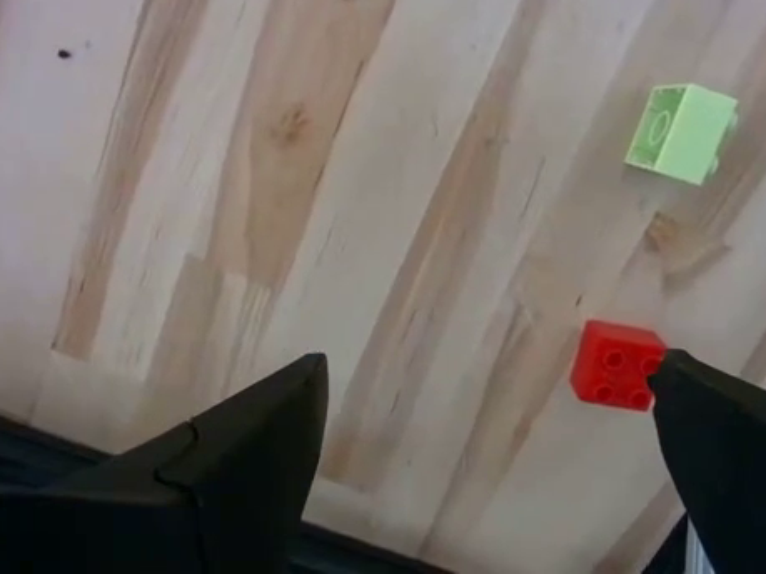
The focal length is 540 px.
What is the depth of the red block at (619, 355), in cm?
24.0
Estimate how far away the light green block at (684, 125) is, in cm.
18.4
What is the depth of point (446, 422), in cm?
25.9
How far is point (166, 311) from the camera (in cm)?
24.0
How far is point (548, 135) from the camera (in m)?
0.220
